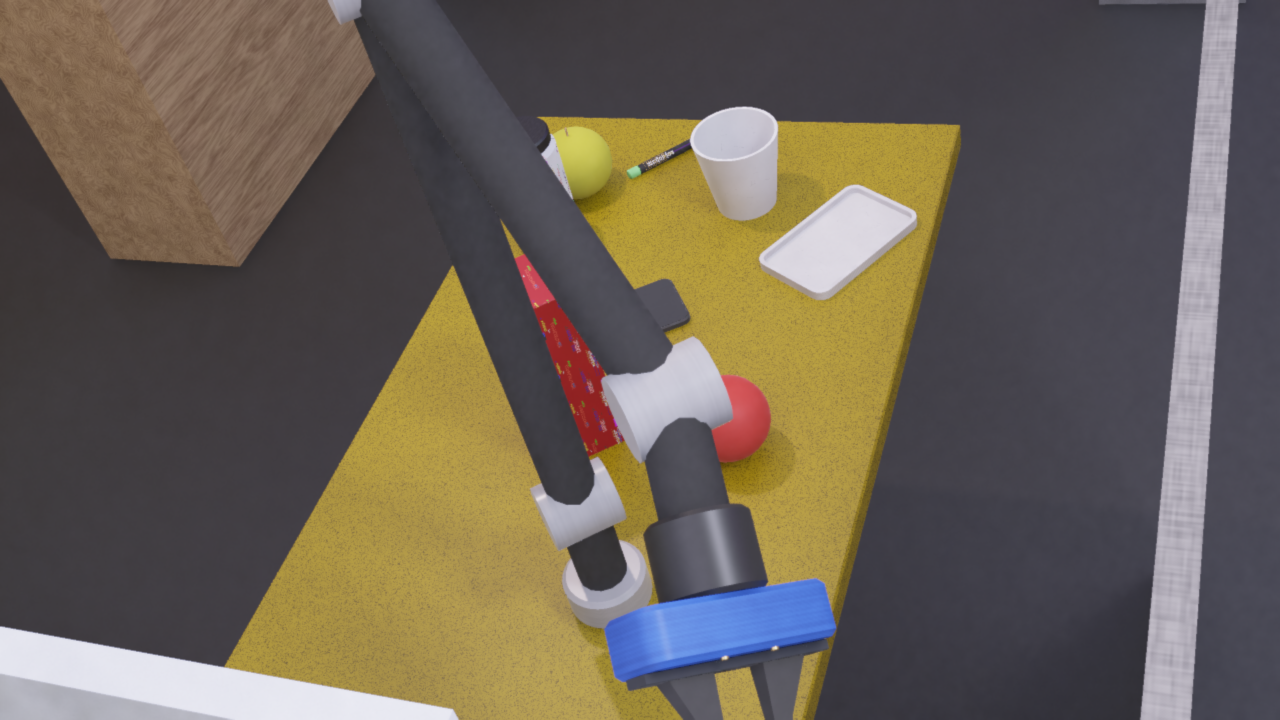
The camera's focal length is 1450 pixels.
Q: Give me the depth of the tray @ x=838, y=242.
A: 1.46m.
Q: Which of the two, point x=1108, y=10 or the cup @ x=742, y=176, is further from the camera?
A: Point x=1108, y=10.
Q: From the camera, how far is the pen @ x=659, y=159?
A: 1.61m.
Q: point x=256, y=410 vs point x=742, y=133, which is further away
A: Point x=256, y=410.
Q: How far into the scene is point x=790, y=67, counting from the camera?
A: 3.03m.
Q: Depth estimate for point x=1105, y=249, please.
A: 2.46m.
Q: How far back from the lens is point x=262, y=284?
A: 2.88m.
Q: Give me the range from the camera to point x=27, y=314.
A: 2.97m.
